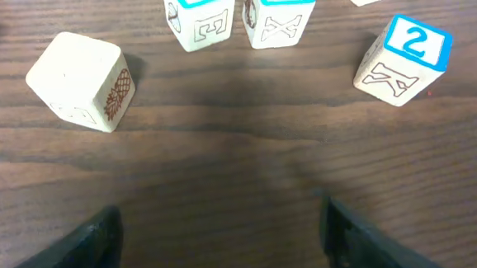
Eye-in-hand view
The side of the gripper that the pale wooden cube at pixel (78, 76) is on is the left.
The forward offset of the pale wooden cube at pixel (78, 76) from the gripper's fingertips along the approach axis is 0.036 metres.
